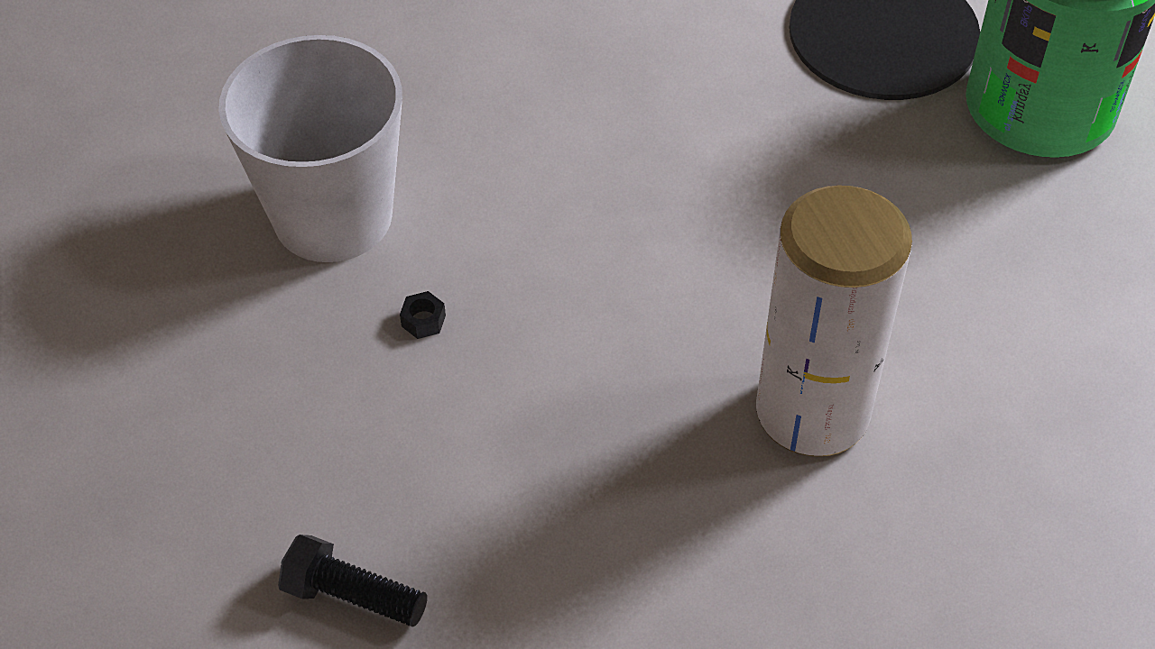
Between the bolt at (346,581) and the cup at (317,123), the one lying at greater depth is the cup.
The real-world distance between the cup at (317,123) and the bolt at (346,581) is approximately 25.3 cm.
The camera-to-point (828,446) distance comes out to 76.1 cm.
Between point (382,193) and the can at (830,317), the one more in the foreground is the can at (830,317).
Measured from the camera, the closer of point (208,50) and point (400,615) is point (400,615).
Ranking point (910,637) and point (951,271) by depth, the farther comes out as point (951,271).
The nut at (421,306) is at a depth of 82.0 cm.
